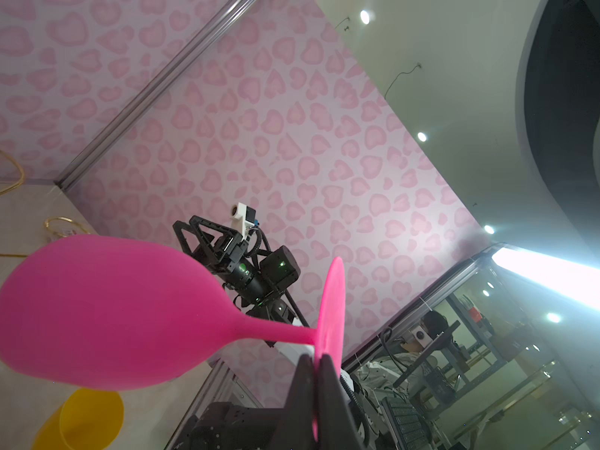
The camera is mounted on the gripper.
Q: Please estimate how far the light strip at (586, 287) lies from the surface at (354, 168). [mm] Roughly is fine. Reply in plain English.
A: ~575 millimeters
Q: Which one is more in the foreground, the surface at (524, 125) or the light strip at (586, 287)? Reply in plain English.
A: That's the light strip at (586, 287).
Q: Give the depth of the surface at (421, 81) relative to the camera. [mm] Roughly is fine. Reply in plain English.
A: The depth is 2282 millimeters.
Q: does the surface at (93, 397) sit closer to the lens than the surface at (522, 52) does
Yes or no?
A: yes
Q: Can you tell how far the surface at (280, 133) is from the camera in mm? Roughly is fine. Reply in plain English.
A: The depth is 800 millimeters.
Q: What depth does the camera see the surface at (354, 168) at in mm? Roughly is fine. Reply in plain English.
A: That's 799 millimeters.
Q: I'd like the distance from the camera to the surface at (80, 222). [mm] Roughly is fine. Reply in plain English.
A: It's roughly 770 millimeters from the lens.
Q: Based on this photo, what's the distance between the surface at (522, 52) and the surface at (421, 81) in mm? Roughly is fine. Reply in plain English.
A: Just about 915 millimeters.
